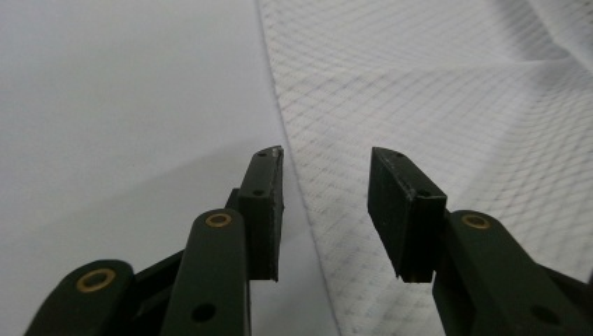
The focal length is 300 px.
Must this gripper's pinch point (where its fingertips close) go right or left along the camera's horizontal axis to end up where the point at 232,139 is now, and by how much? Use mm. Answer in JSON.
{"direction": "left", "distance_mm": 38}

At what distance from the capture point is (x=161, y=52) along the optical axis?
0.14 metres

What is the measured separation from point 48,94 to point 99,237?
6.5 centimetres

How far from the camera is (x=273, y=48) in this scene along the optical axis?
0.16 m

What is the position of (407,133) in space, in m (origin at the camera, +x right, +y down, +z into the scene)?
(0.061, -0.019, 0.166)

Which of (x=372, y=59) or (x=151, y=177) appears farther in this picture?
(x=372, y=59)

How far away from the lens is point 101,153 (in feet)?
0.39

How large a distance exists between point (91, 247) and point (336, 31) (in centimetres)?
16.3

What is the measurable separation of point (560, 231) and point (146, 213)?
0.647 ft

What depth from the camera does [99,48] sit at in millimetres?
136

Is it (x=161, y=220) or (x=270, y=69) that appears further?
(x=270, y=69)

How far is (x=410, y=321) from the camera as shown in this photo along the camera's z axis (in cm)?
12.8

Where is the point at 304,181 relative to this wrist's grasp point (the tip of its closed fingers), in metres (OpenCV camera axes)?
(-0.006, 0.004, 0.031)

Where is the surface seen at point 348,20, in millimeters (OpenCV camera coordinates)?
(32, -91, 186)

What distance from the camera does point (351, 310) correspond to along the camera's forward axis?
126 mm

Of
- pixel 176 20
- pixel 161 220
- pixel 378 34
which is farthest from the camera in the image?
pixel 378 34

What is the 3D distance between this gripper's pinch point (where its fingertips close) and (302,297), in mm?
52

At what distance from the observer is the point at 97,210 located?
0.11 metres

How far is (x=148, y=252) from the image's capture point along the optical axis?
112 millimetres

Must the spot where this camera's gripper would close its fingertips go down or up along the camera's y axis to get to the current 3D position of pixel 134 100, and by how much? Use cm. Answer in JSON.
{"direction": "up", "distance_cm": 3.1}

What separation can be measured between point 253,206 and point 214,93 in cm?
8.2

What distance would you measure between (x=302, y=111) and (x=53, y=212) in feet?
0.37

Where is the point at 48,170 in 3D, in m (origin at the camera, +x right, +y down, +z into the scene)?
(-0.093, 0.001, 0.113)

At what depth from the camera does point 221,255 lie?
0.06m

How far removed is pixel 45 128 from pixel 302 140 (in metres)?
0.11

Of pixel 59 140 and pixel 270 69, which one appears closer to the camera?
pixel 59 140

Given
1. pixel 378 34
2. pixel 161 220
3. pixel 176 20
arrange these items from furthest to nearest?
pixel 378 34, pixel 176 20, pixel 161 220
